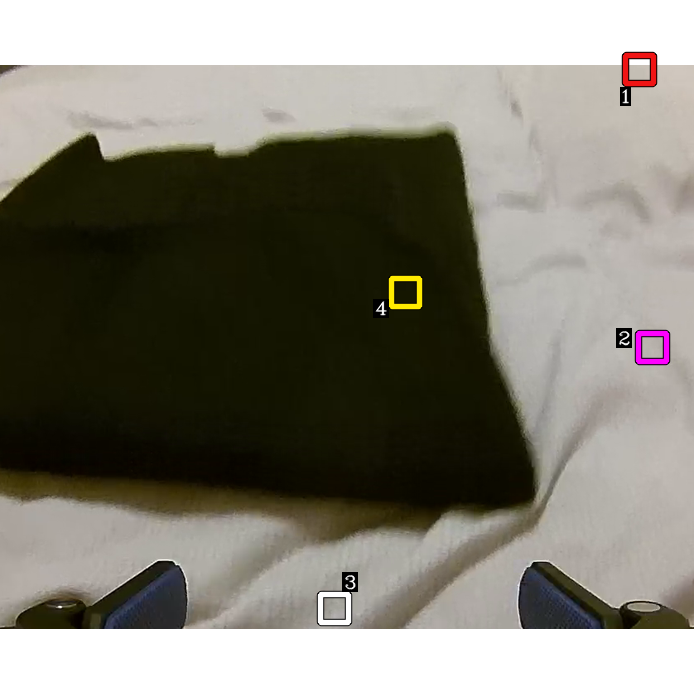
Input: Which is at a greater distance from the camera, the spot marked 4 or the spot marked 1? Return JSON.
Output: {"answer": "spot marked 1"}
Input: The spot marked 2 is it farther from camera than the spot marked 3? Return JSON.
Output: {"answer": true}
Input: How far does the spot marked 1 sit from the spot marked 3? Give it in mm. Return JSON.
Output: {"answer_mm": 755}
